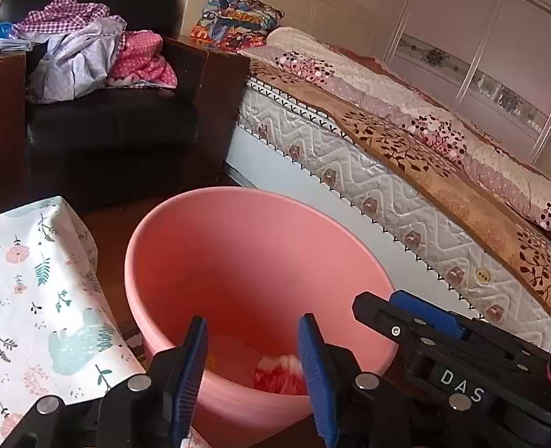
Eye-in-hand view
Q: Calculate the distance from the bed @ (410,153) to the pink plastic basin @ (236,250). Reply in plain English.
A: Straight line: 66.4 centimetres.
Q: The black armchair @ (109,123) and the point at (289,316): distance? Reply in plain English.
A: That's roughly 75.1 centimetres.
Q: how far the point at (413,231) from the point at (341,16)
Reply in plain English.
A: Close to 191.5 centimetres.
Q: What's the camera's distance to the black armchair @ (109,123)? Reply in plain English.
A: 77.6 centimetres from the camera.
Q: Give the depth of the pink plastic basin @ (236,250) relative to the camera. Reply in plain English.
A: I'd say 34.5 centimetres.
